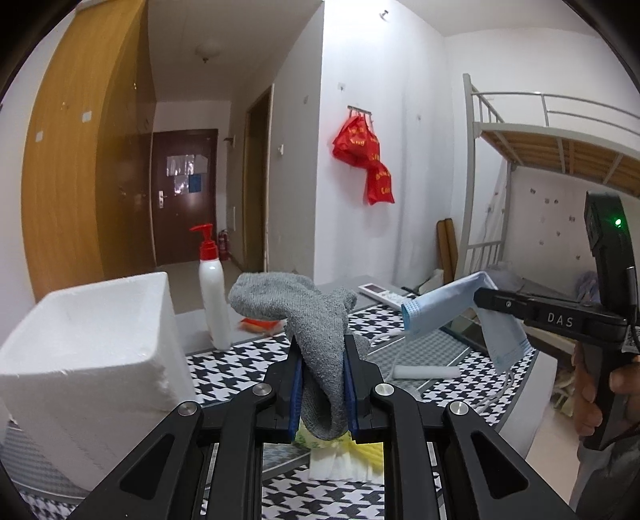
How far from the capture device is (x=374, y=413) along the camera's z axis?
2.83 inches

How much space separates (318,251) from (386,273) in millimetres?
680

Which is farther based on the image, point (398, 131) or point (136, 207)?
point (136, 207)

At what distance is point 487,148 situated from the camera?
1688 millimetres

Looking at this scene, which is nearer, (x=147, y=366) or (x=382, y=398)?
(x=382, y=398)

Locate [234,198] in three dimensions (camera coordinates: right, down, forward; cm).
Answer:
(-115.2, -104.8, 298.3)

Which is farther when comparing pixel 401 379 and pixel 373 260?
pixel 373 260

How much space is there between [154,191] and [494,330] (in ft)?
12.849

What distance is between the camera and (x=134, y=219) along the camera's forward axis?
1804 mm

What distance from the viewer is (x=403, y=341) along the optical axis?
41.2 centimetres

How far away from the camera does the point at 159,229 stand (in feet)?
9.911

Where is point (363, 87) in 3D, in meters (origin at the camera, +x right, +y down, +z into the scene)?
(0.285, -1.305, 1.295)

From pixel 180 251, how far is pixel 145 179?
49.69 inches

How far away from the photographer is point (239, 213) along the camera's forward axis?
2824 mm

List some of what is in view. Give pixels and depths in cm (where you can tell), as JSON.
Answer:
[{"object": "grey sock", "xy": [315, 315], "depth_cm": 11.3}, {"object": "foam box", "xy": [92, 352]}, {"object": "small white roll", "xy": [423, 372], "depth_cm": 31.8}]

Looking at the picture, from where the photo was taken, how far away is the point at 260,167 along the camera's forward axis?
2527 millimetres

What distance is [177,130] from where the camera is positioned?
2683 mm

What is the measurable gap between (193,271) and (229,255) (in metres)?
0.681
